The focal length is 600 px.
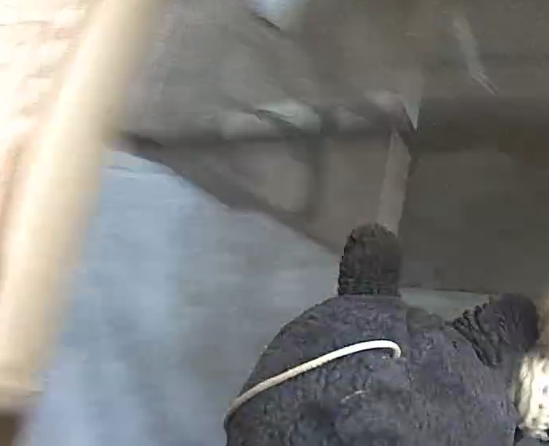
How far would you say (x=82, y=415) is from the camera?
0.983 ft

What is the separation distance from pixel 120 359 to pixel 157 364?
0.087 ft

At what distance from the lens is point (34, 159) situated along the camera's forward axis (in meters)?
0.723

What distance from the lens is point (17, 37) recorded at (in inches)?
26.52

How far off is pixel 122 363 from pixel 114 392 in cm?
1.6

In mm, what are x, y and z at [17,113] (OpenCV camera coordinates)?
(-321, -147, 691)

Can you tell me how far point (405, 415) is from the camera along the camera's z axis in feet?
0.317

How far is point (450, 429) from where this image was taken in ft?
0.319

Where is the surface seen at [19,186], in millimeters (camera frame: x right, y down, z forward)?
(-322, -57, 709)

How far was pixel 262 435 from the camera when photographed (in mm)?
103

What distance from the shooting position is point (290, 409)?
102 mm

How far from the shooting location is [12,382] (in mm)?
707

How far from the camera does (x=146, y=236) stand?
334 mm

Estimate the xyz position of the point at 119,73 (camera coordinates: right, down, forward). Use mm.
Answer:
(-222, -218, 816)
